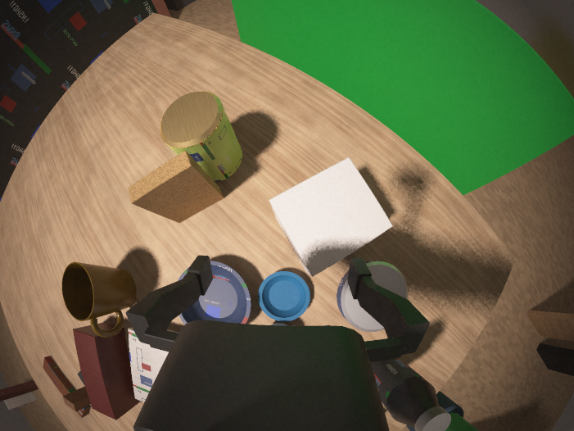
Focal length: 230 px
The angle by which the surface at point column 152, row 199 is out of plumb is 0 deg.
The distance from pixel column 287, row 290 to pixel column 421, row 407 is 20.2cm.
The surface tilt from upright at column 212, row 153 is 0 deg.
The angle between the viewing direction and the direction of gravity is 12 deg.
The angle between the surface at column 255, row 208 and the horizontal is 0 deg.
